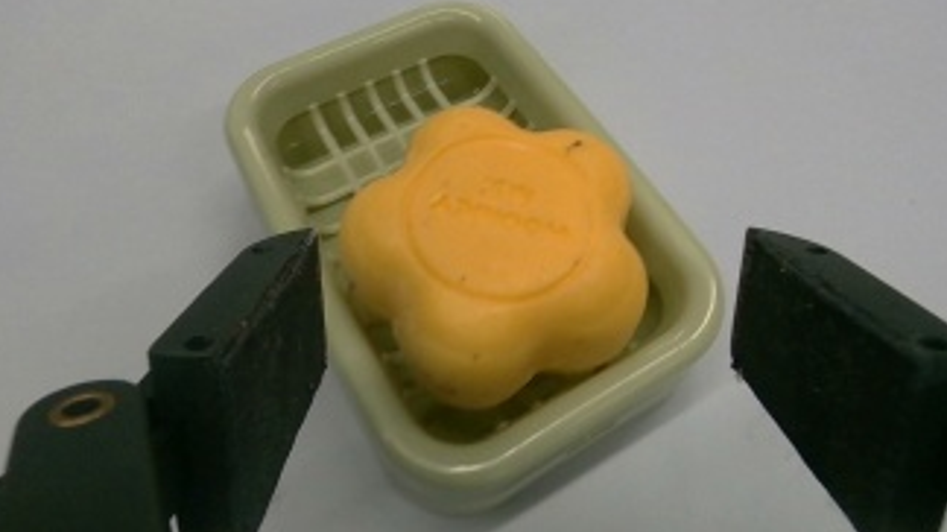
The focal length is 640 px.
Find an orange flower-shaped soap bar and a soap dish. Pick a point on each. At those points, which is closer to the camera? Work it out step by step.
Orange flower-shaped soap bar: pixel (489, 255), depth ≈ 12.4 cm
Soap dish: pixel (331, 109), depth ≈ 18.3 cm
Compare the depths: 12.4 < 18.3
Closer: orange flower-shaped soap bar
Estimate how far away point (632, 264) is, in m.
0.126
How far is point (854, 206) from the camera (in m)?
0.191
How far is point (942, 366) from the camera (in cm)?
6.3
